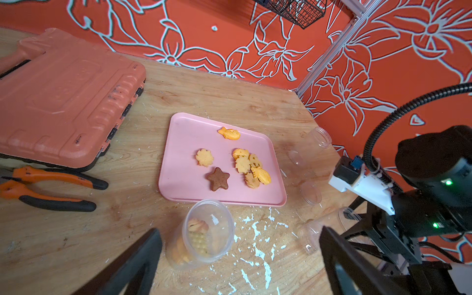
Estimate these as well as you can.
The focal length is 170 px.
**Question:** How much should the hand move up or down, in its own frame, to line up with the case seen at x=71, y=86?
[A] down: 4.0 cm [B] up: 4.0 cm
**Answer:** [B]

**Question:** How far does the tray seen at x=192, y=134 sit from the gripper fingertips?
[A] 35.3 cm [B] 16.2 cm
**Answer:** [A]

**Question:** How far apart sideways are the gripper tips and the case seen at x=71, y=86, and in what direction?
[A] left: 29.4 cm [B] right: 29.4 cm
**Answer:** [A]

**Question:** how far in front of the tool tip is the case seen at x=71, y=86, along the approach
[A] 23.8 cm [B] 51.2 cm [C] 11.1 cm
**Answer:** [A]

**Question:** If the gripper were to line up with the pliers seen at x=48, y=203, would it shift left or right?
[A] left [B] right
**Answer:** [A]

**Question:** Going 20 cm along the direction the fingers point: short of the pliers seen at x=48, y=203 still?
[A] No [B] Yes
**Answer:** [A]

